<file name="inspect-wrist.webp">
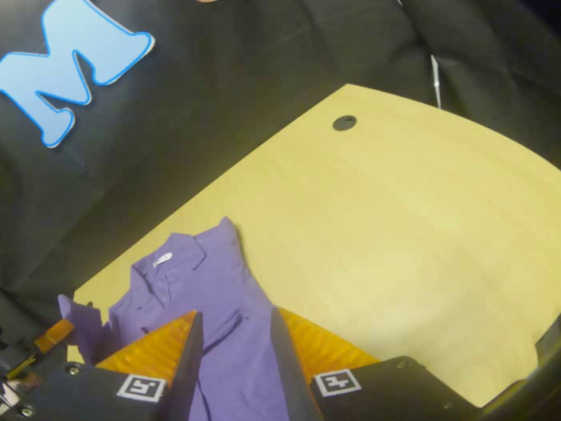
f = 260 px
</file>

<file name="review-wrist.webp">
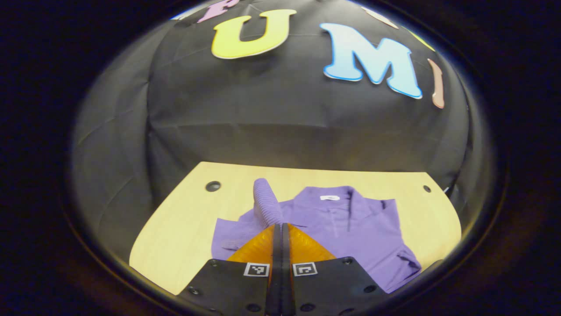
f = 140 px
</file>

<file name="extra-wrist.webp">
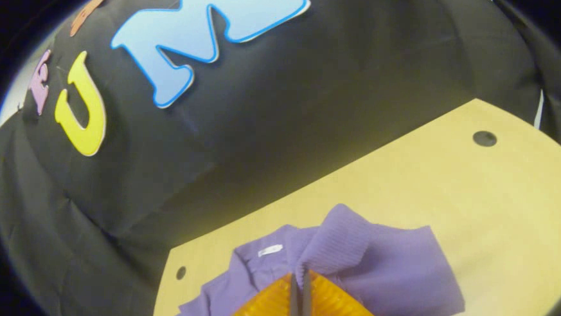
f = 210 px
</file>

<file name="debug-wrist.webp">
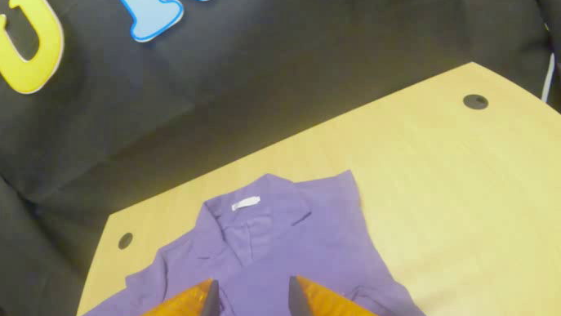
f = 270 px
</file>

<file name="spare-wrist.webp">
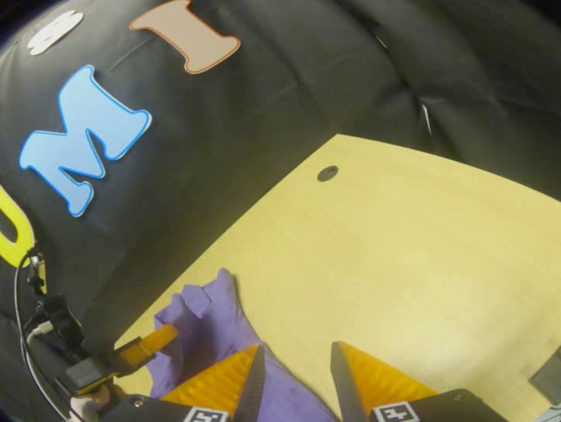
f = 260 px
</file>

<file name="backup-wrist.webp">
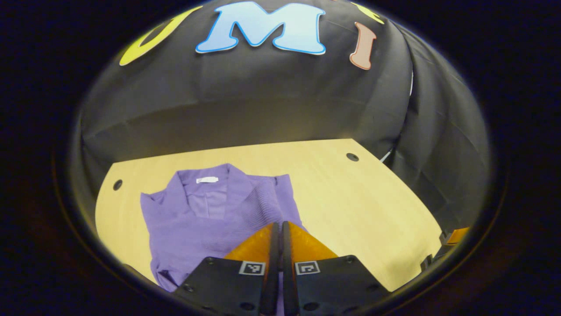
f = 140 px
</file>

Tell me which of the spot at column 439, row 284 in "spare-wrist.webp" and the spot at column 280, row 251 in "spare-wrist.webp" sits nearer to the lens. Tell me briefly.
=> The spot at column 439, row 284 in "spare-wrist.webp" is in front.
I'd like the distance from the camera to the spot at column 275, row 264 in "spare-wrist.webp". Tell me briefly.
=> Roughly 19.0 in.
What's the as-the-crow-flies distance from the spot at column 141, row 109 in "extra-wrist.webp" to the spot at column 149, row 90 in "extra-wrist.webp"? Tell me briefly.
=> About 2.2 in apart.
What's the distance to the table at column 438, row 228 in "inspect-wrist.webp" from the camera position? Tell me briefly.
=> 11.8 in.
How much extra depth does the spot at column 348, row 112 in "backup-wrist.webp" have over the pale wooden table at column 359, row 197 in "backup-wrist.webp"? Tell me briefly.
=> About 5.9 in further away.
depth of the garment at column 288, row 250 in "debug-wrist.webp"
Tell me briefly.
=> It's roughly 14.4 in from the lens.
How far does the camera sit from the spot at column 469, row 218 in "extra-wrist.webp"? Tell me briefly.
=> Around 7.9 in.
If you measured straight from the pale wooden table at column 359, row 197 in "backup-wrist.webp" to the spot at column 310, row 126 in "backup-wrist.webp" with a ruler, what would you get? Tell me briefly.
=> About 12.9 in.
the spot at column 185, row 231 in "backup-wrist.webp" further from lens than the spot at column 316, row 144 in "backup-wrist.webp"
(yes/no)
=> no
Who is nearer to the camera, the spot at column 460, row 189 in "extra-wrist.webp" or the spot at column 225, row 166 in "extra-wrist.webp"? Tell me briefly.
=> The spot at column 460, row 189 in "extra-wrist.webp" is closer to the camera.
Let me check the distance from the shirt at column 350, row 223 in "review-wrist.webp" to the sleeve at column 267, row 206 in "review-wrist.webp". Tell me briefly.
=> Estimated: 9.9 in.
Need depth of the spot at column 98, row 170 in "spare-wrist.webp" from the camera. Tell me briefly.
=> Looks like 20.1 in.
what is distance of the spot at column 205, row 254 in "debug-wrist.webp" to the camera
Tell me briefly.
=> Close to 16.5 in.
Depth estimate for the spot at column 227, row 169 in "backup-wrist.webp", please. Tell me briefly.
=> Roughly 13.1 in from the viewpoint.
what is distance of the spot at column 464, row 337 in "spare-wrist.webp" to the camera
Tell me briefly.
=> Somewhere near 7.3 in.
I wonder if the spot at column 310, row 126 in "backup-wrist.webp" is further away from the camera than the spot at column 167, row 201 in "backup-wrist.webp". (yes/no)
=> yes
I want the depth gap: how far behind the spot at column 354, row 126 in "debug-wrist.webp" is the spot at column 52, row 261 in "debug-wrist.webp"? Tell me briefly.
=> Roughly 7.5 in farther from the camera.
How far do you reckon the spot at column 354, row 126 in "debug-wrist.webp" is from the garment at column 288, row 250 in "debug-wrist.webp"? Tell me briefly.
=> approx 13.3 in
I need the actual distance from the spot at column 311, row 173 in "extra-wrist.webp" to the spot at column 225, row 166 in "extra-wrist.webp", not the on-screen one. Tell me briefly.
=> The distance is about 8.3 in.
